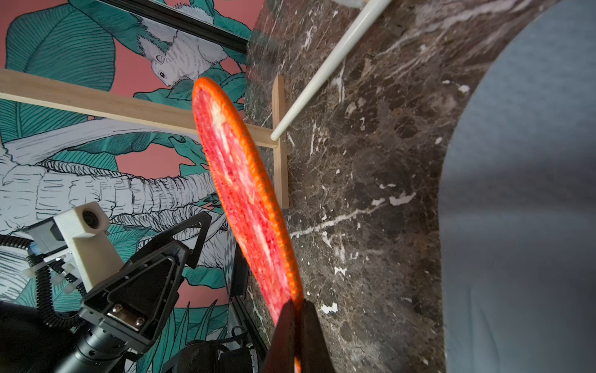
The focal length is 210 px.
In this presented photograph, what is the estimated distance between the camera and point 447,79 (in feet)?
0.431

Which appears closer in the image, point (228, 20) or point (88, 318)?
point (88, 318)

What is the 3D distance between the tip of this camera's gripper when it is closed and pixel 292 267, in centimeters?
2.2

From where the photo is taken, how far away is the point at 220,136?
0.370 ft

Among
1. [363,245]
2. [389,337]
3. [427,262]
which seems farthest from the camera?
[363,245]

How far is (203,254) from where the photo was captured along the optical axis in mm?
641

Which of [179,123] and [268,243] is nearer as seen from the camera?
[268,243]

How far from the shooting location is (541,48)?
0.093 m

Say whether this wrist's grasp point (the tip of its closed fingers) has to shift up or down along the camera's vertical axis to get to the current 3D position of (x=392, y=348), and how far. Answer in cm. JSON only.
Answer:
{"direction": "down", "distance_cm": 5.6}

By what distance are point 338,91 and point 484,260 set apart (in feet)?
0.622

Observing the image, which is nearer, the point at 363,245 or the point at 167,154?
the point at 363,245

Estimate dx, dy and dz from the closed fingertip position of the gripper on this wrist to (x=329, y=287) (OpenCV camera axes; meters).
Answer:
(0.036, 0.044, 0.128)

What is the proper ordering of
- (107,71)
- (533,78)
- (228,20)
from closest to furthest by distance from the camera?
(533,78)
(107,71)
(228,20)

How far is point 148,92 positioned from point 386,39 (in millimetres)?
652

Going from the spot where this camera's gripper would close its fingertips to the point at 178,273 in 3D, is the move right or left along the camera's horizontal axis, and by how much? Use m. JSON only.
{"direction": "left", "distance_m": 0.105}

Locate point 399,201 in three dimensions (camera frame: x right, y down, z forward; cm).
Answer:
(7.8, 0.7, 15.6)

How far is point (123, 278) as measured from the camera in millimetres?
175

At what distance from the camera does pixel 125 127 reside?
21.96 inches

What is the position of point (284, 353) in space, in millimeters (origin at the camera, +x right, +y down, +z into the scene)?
(-3, 47, 64)

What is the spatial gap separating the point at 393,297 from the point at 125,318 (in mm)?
216

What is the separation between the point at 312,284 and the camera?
0.252 meters

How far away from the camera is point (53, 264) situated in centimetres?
19.9

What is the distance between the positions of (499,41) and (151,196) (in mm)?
698

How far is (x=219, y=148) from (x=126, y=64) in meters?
0.676

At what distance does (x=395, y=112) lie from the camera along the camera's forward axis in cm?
16.4

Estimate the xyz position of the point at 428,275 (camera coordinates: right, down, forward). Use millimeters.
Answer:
(86, 50, 135)

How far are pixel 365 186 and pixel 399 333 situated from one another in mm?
106
